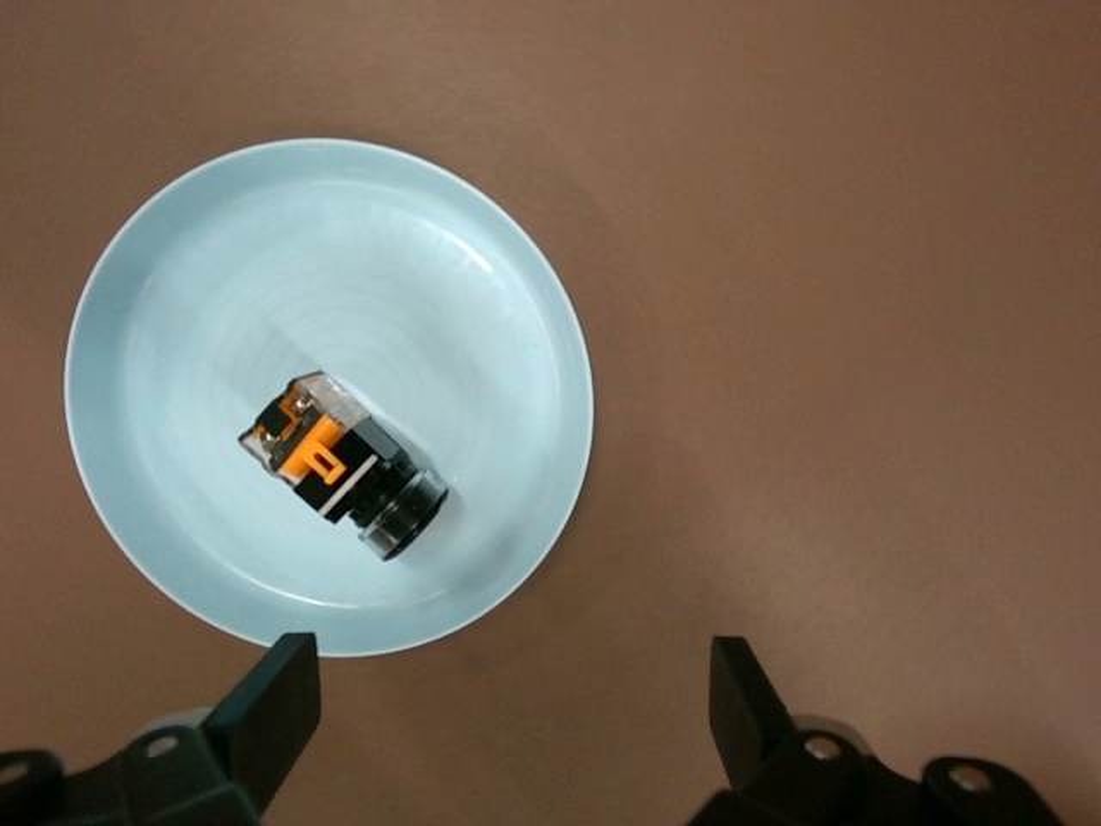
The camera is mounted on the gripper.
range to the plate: 241 millimeters
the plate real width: 184 millimeters
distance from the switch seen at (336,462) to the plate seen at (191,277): 91 millimeters
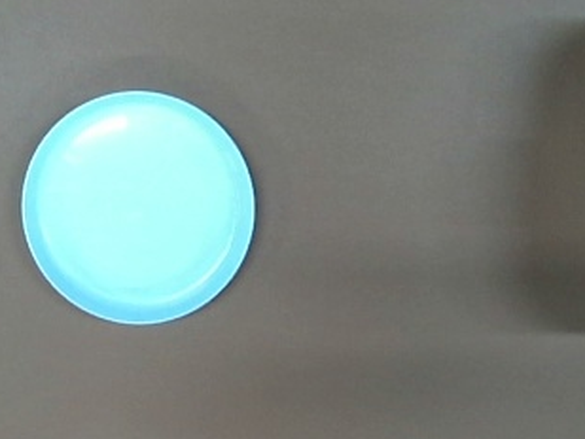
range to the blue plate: 601 millimeters
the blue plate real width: 187 millimeters
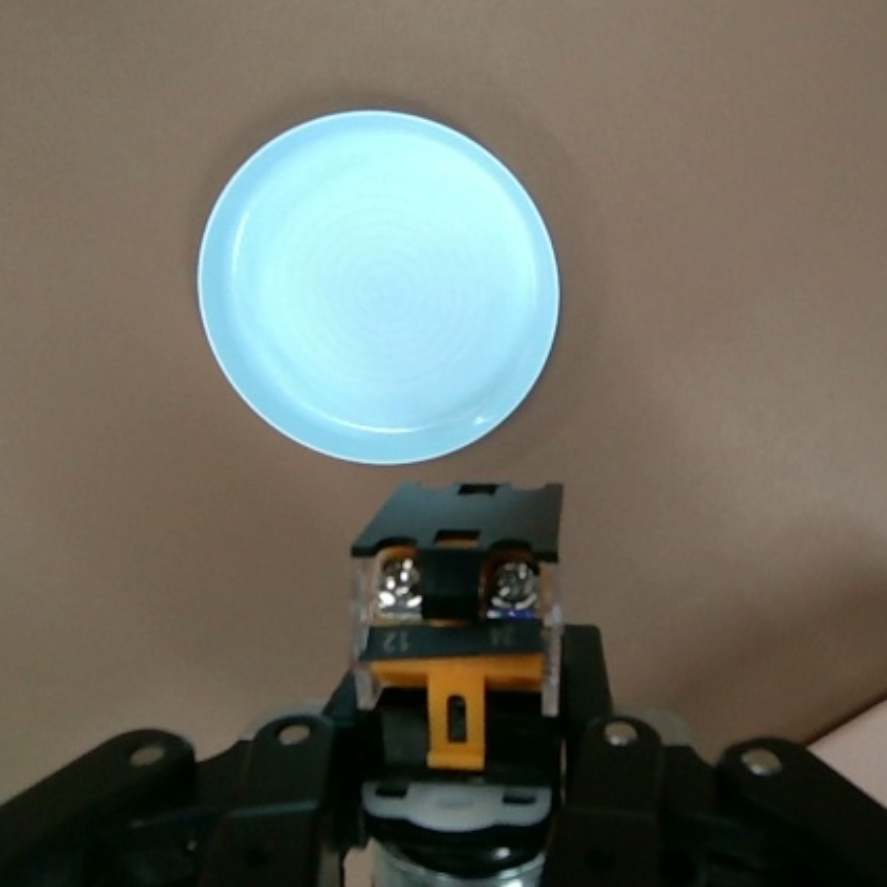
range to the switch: 118 millimeters
